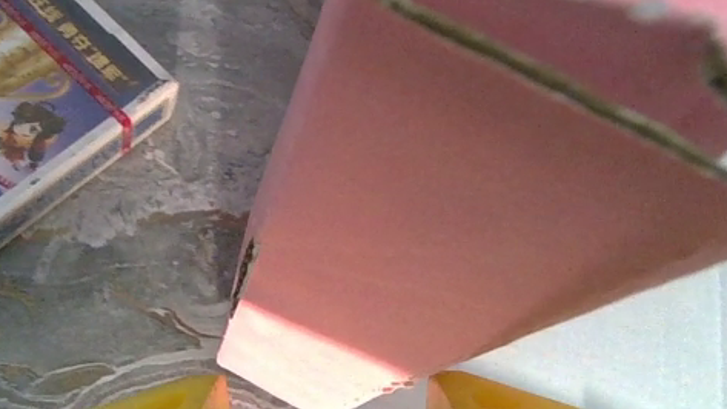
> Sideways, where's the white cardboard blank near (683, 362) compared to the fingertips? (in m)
right by 0.117 m
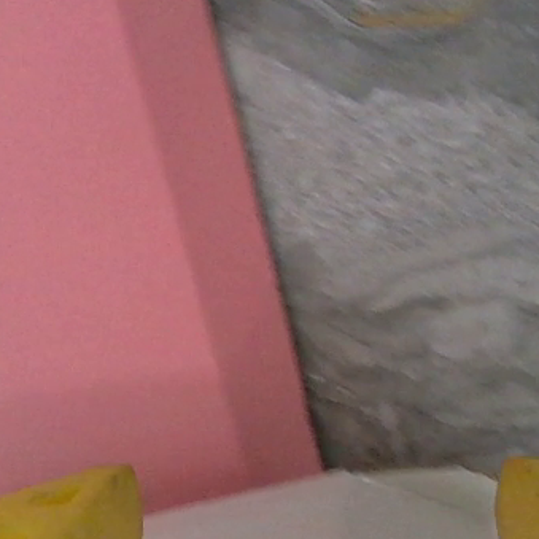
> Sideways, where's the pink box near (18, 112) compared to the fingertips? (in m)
left by 0.077 m
